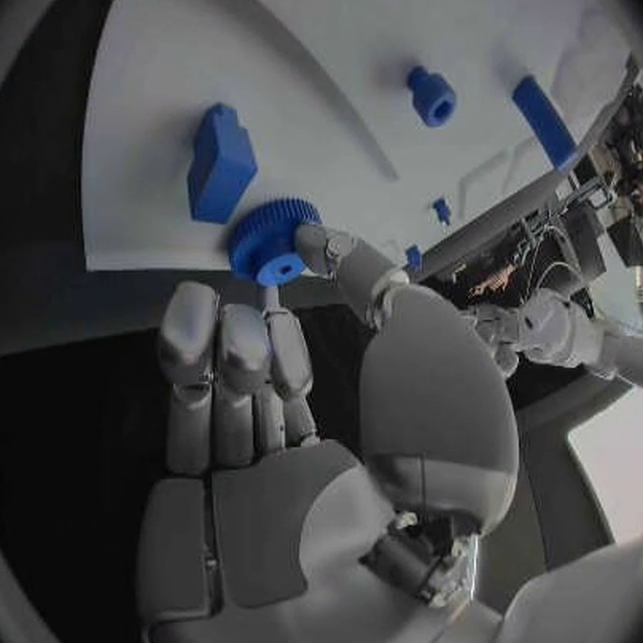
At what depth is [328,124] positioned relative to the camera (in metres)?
0.075

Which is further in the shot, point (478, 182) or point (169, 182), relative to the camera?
point (478, 182)

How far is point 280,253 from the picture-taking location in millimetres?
111

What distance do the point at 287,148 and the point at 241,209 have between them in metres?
0.036

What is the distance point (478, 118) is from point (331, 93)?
0.325 feet

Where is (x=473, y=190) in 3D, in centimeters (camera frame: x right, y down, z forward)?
(14.7, -10.1, 16.3)

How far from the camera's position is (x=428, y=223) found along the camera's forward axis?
223mm

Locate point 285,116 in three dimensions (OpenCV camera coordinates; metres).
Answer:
(-0.013, -0.061, 0.065)

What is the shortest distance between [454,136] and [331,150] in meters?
0.083

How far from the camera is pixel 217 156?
0.140 ft

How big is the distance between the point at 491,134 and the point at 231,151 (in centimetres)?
17.0

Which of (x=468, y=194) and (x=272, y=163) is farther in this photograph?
(x=468, y=194)

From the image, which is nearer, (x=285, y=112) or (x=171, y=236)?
(x=285, y=112)

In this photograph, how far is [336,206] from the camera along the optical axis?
13.2cm

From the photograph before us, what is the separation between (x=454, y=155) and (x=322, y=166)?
101mm

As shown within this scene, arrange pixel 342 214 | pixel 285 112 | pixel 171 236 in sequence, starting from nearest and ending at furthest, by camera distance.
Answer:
1. pixel 285 112
2. pixel 171 236
3. pixel 342 214

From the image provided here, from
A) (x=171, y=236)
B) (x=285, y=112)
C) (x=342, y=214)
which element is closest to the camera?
(x=285, y=112)

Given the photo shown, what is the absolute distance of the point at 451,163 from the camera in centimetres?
12.7

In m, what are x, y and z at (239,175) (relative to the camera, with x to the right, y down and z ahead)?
(-0.021, -0.031, 0.049)

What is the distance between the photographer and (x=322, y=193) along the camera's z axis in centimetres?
11.5

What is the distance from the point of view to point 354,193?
0.126 meters

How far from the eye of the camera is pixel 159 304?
141mm

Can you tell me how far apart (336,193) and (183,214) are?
84 mm
